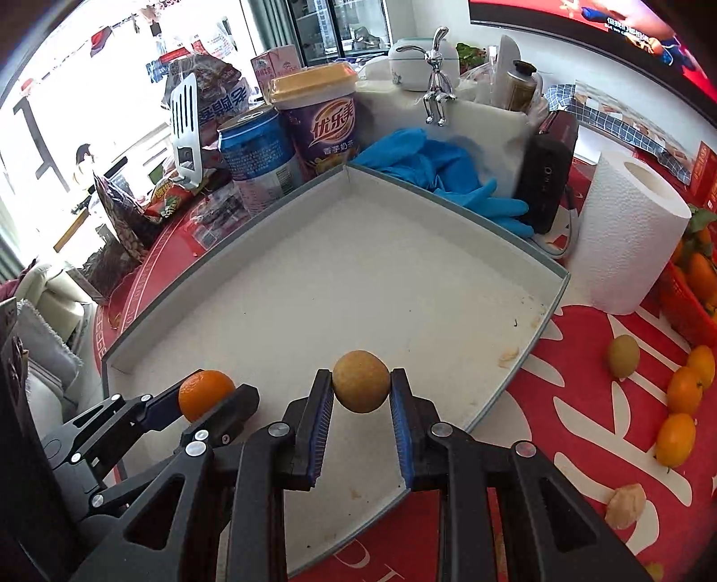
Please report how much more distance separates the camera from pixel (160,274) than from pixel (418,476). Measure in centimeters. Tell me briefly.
Something like 19.3 cm.
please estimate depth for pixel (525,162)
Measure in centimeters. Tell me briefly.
Looks like 16.5 cm.
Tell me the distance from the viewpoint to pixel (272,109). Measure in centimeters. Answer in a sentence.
It's about 17.9 cm away.
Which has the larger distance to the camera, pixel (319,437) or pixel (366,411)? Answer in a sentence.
My answer is pixel (366,411).
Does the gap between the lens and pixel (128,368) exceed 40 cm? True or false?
false
